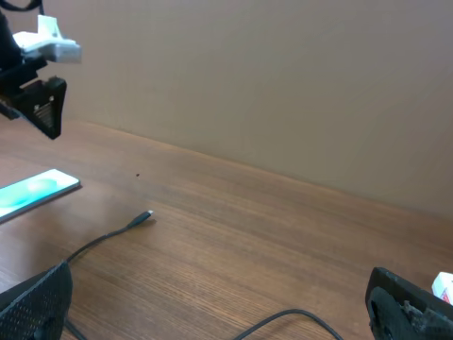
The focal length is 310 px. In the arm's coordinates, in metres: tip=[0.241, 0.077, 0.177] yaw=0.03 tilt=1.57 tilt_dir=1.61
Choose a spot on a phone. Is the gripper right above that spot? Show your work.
Phone: pixel (1, 204)
Spot straight below the gripper: below the image
Gap right in the image: about -0.281 m
Gap up in the image: about 0.282 m
Image right, in the arm's axes = (cos(yaw), sin(yaw)) = (cos(0.03), sin(0.03)) = (1.000, 0.030)
Image up, in the arm's axes = (-sin(yaw), cos(yaw)) = (-0.030, 1.000)
Move = gap right * image right + gap up * image up = -0.281 * (1.000, 0.030) + 0.282 * (-0.030, 1.000) = (-0.289, 0.274) m
Goal = tip + move = (0.241, 0.077) + (-0.289, 0.274) = (-0.048, 0.351) m
Length of the move = sqrt((-0.289)^2 + 0.274^2) = 0.398 m
Lined up (within 0.02 m)? 0.398 >= 0.02, so no
